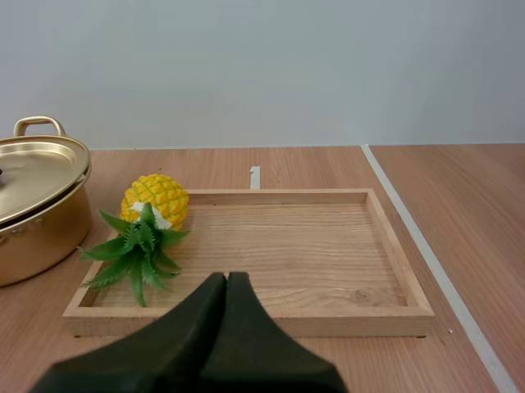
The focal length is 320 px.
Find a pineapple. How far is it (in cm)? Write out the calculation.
Pixel: (153, 206)
Opposite edges: (123, 278), (160, 175)
Apparent span = √((160 − 123)² + (278 − 175)²) = 109 px
Actual span ≈ 9.7 cm
Depth = focal length × actual span / apparent span = 320 × 9.7 / 109 = 28.5 cm
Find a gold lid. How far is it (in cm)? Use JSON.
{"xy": [41, 165], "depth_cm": 30.5}
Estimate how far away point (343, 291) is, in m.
0.257
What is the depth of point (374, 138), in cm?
48.2
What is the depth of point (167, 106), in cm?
45.0
